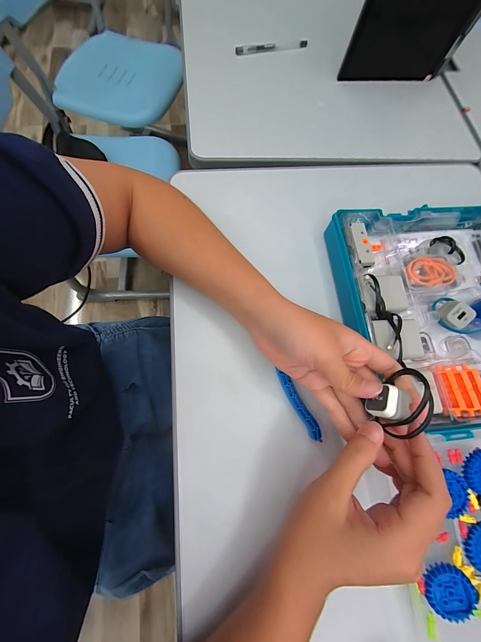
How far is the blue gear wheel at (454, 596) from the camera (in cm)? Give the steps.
Edge pixels: (449, 563), (450, 622)
True size ≈ 5.0 cm
Size in pixels = √((450 − 449)² + (622 − 563)²) = 59 px
Focal length ≈ 240 px
Distance = focal length × true size / size in pixels = 240 × 5.0 / 59 = 20.3 cm
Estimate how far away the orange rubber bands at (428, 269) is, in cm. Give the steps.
Edge pixels: (405, 272), (456, 272)
True size ≈ 5.8 cm
Size in pixels = 456 − 405 = 51 px
Distance = focal length × true size / size in pixels = 240 × 5.8 / 51 = 27.3 cm
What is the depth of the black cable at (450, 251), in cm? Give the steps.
Edge pixels: (432, 239), (464, 260)
True size ≈ 4.7 cm
Size in pixels = √((464 − 432)² + (260 − 239)²) = 38 px
Distance = focal length × true size / size in pixels = 240 × 4.7 / 38 = 29.7 cm
